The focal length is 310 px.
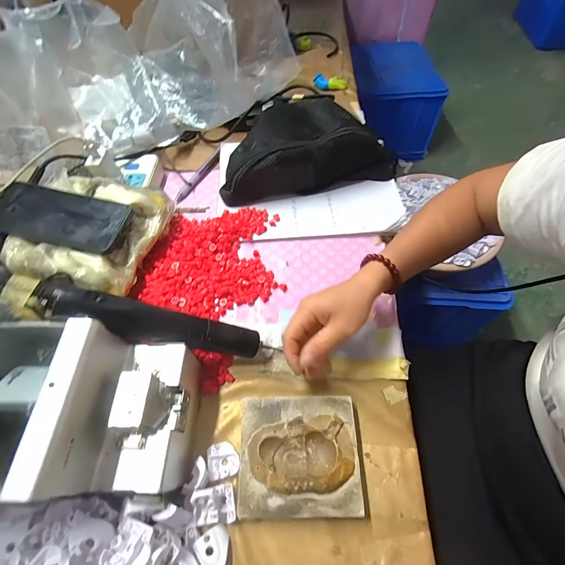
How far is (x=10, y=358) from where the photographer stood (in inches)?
10.38

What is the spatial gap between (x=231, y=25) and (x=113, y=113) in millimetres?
284

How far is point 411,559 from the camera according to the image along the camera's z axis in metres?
0.279

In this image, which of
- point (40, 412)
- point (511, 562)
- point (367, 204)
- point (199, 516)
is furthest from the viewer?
point (367, 204)

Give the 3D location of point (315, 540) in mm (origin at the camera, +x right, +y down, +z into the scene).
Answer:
(31, 239, 286)

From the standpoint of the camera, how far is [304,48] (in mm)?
807

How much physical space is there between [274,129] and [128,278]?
0.989 ft

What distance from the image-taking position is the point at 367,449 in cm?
32.3

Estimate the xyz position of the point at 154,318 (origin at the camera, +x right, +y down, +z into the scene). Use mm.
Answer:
(-129, 36, 311)

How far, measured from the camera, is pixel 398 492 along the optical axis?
0.304 metres

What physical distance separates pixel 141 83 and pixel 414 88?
1.302m

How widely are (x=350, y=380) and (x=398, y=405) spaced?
0.058 m

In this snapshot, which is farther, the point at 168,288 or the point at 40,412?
the point at 168,288

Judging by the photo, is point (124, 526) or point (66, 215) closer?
point (124, 526)

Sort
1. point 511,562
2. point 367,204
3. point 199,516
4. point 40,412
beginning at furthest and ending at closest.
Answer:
point 367,204, point 511,562, point 199,516, point 40,412

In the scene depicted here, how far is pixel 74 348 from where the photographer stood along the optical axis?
24.0 centimetres

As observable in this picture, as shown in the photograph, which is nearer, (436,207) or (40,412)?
(40,412)

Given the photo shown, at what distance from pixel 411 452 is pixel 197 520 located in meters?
0.219

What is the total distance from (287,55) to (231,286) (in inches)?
19.94

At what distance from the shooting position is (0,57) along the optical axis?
0.479 metres

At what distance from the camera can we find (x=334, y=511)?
0.277 metres

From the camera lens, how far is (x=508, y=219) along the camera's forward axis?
0.289m

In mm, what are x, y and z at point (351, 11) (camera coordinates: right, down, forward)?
(439, -1724, 1963)
